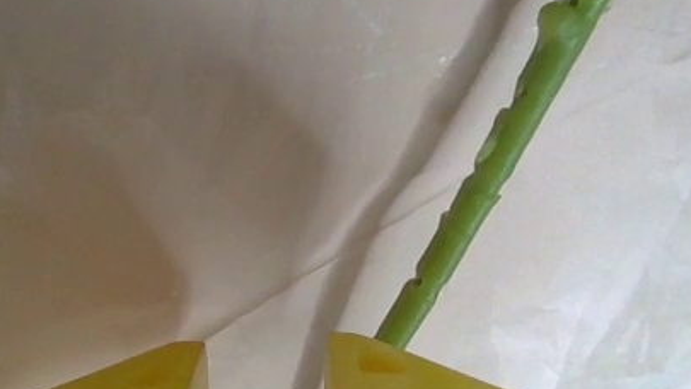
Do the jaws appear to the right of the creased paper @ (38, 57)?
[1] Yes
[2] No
1
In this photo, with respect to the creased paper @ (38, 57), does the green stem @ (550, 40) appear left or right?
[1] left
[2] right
2
